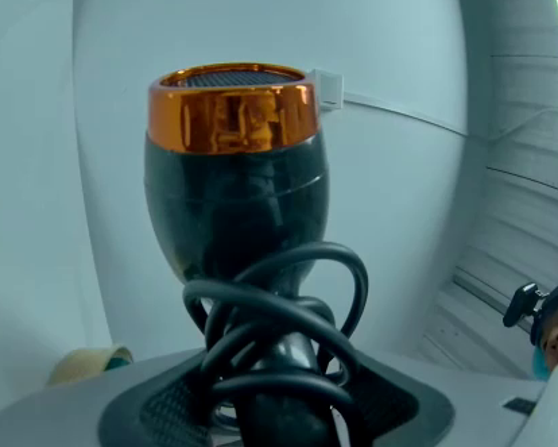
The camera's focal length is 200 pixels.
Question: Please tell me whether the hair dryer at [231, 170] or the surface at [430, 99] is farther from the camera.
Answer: the surface at [430, 99]

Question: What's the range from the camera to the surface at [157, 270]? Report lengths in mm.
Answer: 481 mm

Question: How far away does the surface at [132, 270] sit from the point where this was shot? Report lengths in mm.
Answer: 455 mm

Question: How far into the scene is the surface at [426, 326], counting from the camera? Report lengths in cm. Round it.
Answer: 134 cm

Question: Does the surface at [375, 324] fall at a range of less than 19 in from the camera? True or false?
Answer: false

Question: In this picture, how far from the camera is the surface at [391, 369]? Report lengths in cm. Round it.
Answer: 7 cm

